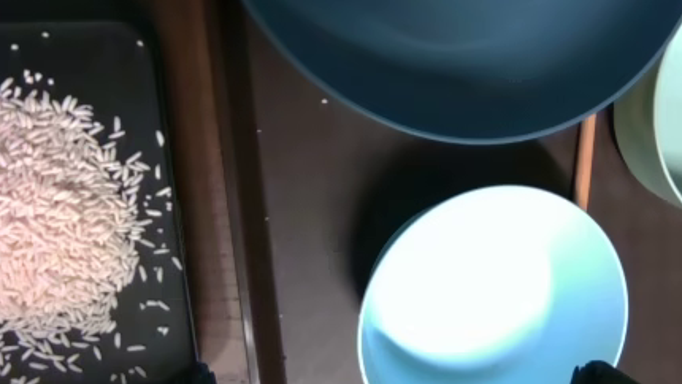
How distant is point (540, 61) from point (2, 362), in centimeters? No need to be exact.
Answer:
around 27 cm
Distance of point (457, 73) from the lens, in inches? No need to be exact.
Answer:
around 9 in
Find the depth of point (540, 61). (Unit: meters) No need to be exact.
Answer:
around 0.23 m
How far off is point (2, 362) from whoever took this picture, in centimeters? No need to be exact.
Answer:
around 23 cm
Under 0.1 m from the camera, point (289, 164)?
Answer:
no
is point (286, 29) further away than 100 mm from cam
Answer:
yes
